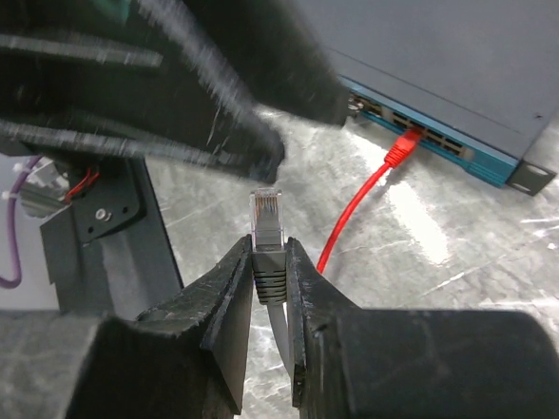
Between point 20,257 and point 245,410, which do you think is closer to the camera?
point 245,410

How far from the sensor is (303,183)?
0.308m

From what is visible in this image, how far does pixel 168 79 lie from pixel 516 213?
25.4cm

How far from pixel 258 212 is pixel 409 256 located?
0.166 metres

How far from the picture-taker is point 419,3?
27.3 centimetres

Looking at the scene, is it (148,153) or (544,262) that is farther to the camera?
(544,262)

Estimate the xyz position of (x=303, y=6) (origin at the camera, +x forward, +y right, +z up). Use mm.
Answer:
(306, 20, 169)

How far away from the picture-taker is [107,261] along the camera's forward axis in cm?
34.1

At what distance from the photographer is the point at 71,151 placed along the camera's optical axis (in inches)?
13.20

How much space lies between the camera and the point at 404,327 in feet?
0.109

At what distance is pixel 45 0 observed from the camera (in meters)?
0.092

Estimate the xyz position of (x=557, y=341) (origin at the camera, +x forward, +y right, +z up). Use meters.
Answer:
(0.226, 0.170, -0.081)

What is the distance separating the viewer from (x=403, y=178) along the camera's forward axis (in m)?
0.283

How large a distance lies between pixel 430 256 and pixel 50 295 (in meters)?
0.335

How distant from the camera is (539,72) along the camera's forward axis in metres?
0.231

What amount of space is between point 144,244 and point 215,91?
282mm

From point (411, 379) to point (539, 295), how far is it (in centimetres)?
26.0

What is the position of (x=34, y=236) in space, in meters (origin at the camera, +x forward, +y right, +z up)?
(0.377, -0.247, -0.027)

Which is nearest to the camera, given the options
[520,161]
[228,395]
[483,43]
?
[228,395]

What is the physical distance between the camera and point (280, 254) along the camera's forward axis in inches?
5.28

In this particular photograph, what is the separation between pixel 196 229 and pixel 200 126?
247 mm

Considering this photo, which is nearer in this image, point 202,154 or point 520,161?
point 202,154

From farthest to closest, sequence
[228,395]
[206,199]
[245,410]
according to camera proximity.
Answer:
[206,199] > [245,410] > [228,395]
